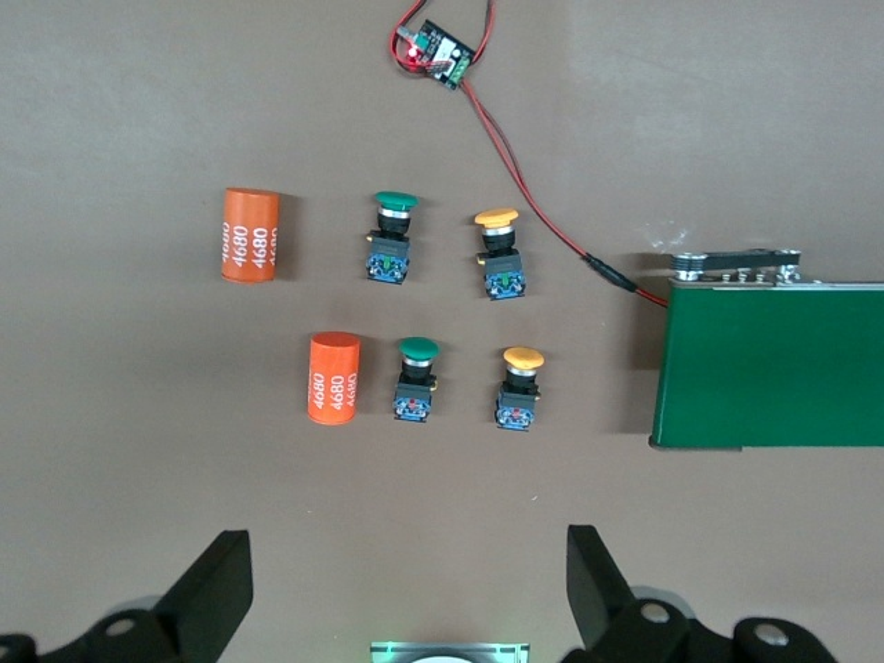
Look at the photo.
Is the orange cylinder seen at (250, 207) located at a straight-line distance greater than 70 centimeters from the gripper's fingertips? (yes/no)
no
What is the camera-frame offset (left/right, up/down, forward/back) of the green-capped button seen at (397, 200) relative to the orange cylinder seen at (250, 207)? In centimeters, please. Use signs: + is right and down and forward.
12.5, -0.7, 0.4
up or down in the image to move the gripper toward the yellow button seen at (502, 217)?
up
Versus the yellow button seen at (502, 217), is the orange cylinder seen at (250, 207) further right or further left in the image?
left
